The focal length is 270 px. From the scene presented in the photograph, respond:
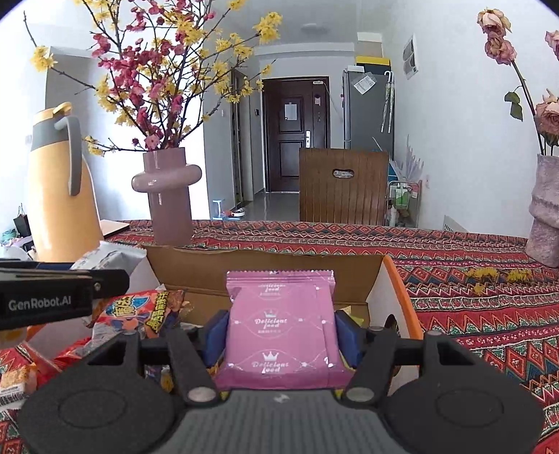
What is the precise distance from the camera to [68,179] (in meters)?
0.314

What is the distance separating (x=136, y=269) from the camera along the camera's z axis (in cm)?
32.3

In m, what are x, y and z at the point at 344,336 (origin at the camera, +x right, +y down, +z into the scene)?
(0.029, 0.049, 0.112)

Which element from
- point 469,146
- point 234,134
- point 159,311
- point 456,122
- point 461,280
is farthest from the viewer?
point 234,134

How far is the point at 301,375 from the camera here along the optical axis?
0.101 metres

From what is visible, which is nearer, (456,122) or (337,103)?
(456,122)

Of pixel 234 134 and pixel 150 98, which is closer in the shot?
pixel 150 98

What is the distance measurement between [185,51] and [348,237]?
0.505m

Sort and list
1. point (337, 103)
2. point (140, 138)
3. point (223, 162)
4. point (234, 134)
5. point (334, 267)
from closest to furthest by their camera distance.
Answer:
point (334, 267)
point (140, 138)
point (223, 162)
point (234, 134)
point (337, 103)

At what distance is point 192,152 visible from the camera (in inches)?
106.37

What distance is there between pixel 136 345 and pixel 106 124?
12.228 ft

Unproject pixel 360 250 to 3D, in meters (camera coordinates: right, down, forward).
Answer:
(0.149, 0.042, 0.480)

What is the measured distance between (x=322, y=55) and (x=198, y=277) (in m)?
4.557

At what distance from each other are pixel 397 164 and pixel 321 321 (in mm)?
2780

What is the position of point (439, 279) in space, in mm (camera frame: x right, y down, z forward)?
(250, 76, 360)

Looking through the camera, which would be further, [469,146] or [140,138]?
[469,146]

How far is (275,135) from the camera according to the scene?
4640mm

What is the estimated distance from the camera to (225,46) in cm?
61.1

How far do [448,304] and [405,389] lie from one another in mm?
320

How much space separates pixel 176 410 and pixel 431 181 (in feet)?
6.158

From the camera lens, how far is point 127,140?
274.8cm

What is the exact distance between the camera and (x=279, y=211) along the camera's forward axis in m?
3.641

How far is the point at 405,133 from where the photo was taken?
7.317 ft
